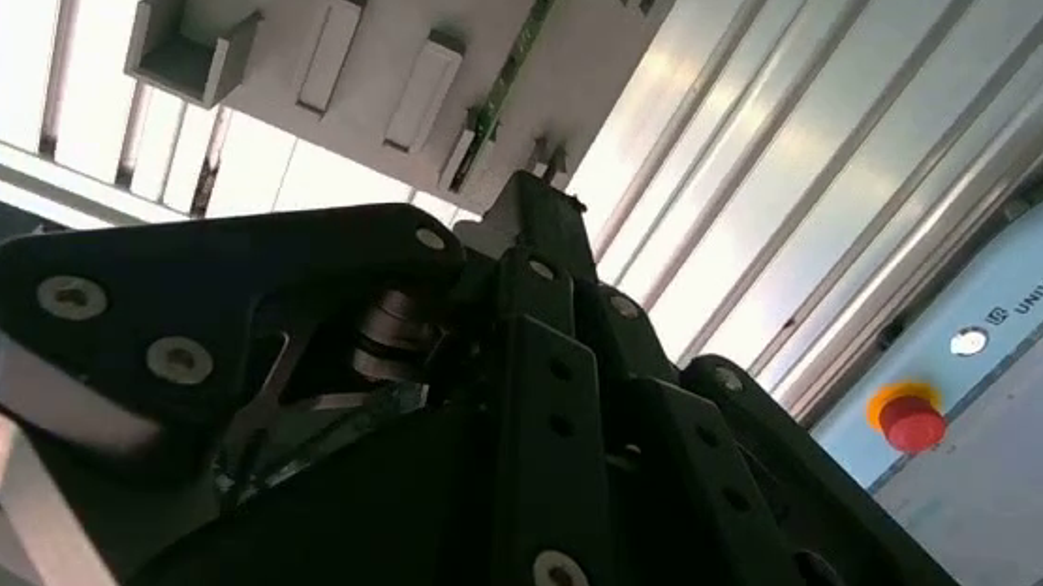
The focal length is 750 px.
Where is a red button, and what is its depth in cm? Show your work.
Location: (914, 427)
Edge pixels: (888, 401), (932, 445)
Span in the image = √((932 − 888)² + (445 − 401)²) = 62 px
Physical span ≈ 3.0 cm
Depth = focal length × physical span ÷ span in the image = 750 × 3.0 ÷ 62 = 36.3 cm
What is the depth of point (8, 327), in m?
0.07
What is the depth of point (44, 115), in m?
0.37
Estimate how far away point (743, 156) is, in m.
0.36
